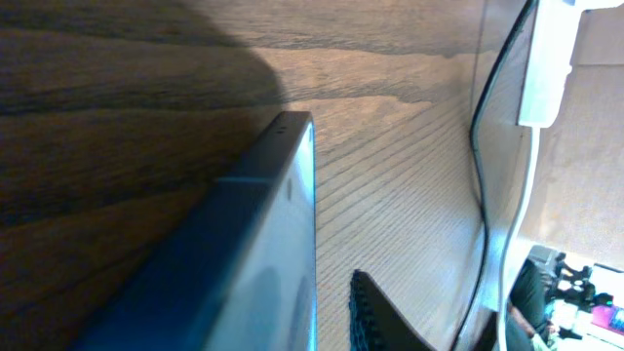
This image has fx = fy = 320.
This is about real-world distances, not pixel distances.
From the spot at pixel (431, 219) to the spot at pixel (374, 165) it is 0.09 meters.
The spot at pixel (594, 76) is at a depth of 0.58 meters.
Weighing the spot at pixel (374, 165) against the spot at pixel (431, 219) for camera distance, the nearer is the spot at pixel (374, 165).
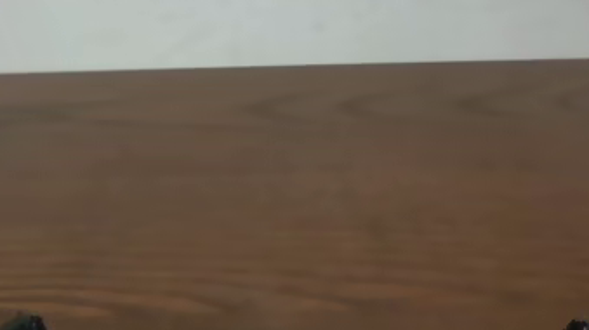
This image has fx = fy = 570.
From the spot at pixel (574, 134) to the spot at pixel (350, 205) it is 0.22 meters.
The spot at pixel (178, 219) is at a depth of 0.39 meters.
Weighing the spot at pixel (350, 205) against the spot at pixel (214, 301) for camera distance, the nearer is the spot at pixel (214, 301).
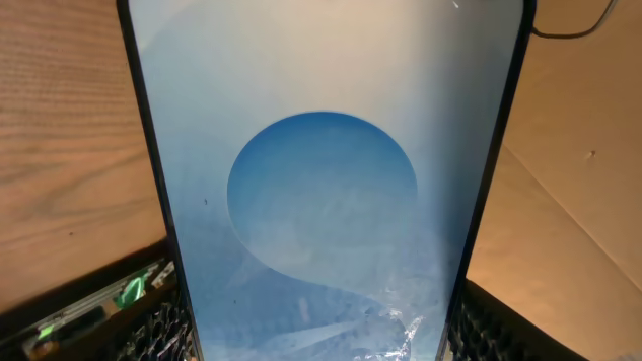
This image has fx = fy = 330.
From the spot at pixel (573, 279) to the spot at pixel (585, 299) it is 0.05 meters.
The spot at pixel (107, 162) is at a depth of 0.20 meters.
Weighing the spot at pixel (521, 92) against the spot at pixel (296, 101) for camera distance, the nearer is the spot at pixel (296, 101).
